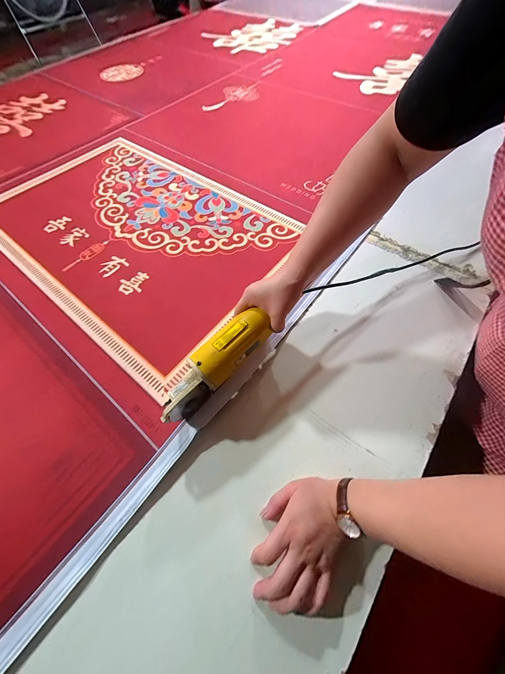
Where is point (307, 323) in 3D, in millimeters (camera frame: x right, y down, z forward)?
(104, -26, 443)

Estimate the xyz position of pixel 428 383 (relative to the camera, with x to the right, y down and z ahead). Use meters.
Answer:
(0.293, 0.077, 0.386)

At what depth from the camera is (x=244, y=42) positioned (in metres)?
1.186

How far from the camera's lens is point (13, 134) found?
83.3cm

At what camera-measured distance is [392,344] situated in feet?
1.363

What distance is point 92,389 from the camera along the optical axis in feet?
1.266

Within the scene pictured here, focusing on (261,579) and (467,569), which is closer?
(467,569)

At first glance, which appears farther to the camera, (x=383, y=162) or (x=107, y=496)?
(x=107, y=496)

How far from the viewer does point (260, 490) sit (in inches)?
12.71

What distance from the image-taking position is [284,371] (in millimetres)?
399

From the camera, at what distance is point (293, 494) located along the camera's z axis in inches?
11.59

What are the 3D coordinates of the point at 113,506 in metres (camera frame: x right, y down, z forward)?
(-0.187, 0.227, 0.311)

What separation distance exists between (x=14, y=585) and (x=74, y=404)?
0.694 ft

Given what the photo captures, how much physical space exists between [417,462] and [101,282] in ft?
2.148

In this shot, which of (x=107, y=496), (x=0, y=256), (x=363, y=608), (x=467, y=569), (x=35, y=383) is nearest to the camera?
(x=467, y=569)

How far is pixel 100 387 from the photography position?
1.276ft

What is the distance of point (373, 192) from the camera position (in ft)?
0.990

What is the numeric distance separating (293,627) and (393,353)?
38.9 centimetres

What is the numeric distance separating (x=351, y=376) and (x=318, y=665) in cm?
33.6

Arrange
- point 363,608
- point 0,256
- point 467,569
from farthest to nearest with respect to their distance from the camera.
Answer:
1. point 0,256
2. point 363,608
3. point 467,569

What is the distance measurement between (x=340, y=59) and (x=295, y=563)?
183.7 centimetres

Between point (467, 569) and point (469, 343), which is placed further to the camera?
point (469, 343)

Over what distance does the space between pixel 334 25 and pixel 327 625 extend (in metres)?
2.201
